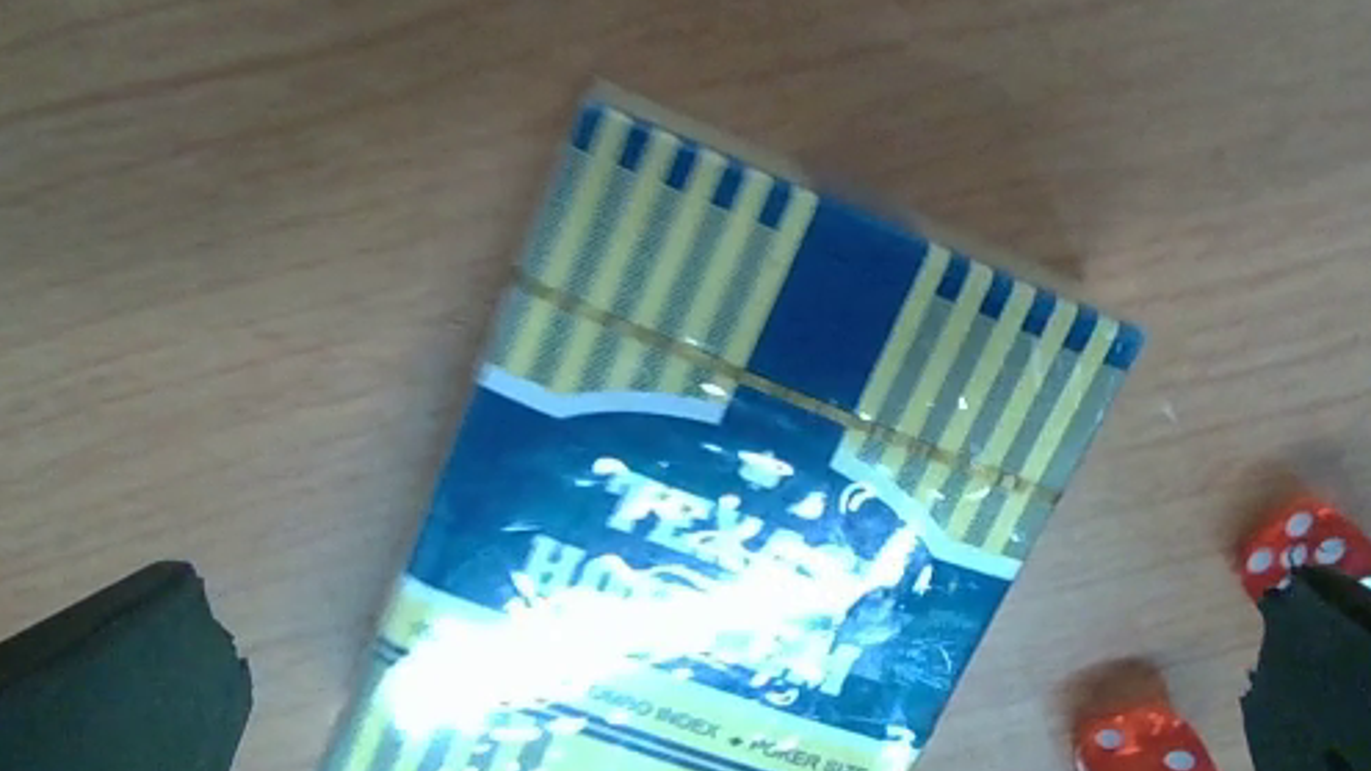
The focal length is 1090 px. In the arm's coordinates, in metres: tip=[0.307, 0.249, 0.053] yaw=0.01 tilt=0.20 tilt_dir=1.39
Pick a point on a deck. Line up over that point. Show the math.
Deck: at (728, 601)
Where the gripper would land: (734, 505)
Error right in the picture ≈ 0.000 m
Error up in the picture ≈ -0.011 m
Picture right, in the arm's axes = (cos(yaw), sin(yaw)) = (cos(0.01), sin(0.01)) = (1.000, 0.010)
Picture up, in the arm's axes = (-sin(yaw), cos(yaw)) = (-0.010, 1.000)
Move = error right × picture right + error up × picture up = 0.000 × (1.000, 0.010) + (-0.011) × (-0.010, 1.000) = (0.000, -0.011) m
New position = tip + move = (0.307, 0.249) + (0.000, -0.011) = (0.307, 0.238) m
Distance to move = √(0.000² + (-0.011)²) = 0.011 m
Lined up before moving (within 0.02 m)? 0.011 < 0.02, so yes
